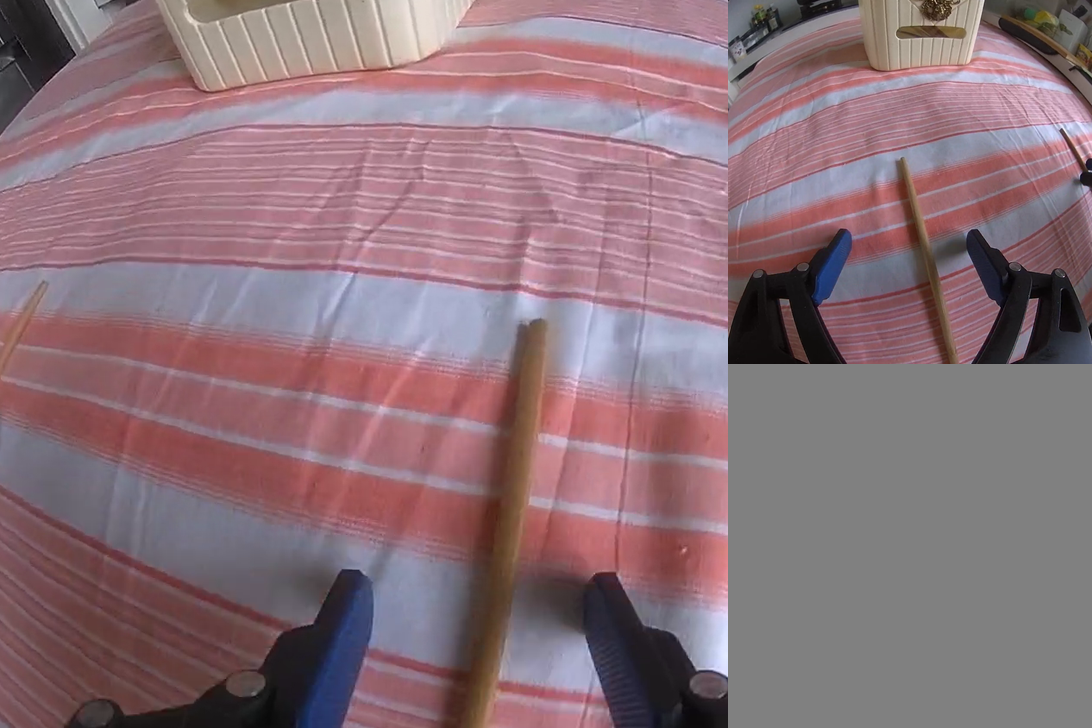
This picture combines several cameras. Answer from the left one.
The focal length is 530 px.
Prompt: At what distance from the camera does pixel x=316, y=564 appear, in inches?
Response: 5.2 in

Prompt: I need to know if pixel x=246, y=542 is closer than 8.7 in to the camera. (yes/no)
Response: yes

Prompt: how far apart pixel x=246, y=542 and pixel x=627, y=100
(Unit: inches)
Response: 8.8 in

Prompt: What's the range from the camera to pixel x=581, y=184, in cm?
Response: 17.1 cm

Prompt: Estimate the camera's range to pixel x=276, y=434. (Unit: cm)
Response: 15.4 cm

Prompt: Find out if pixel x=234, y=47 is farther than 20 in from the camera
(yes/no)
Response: no

